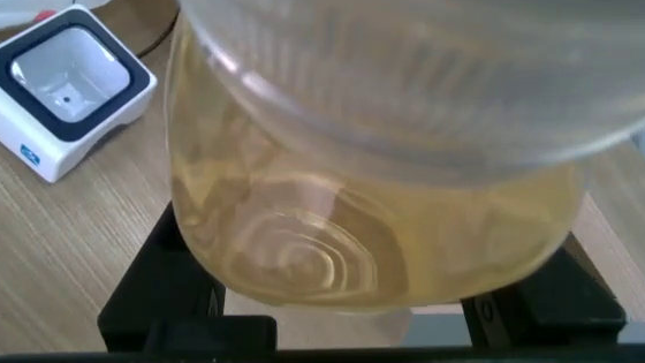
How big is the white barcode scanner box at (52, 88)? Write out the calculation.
Real size: about 12.6 cm
Edge pixels: (0, 141), (110, 31)
Size in pixels = sqrt((110 - 0)^2 + (141 - 31)^2) = 156 px
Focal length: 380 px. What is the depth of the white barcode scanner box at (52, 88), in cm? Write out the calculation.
Depth = focal length * real size / size in pixels = 380 * 12.6 / 156 = 30.7 cm
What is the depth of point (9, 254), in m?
0.283
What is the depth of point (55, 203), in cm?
31.2
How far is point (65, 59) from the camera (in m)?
0.309
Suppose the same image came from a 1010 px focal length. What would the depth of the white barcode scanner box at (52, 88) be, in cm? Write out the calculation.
Depth = focal length * real size / size in pixels = 1010 * 12.6 / 156 = 81.6 cm
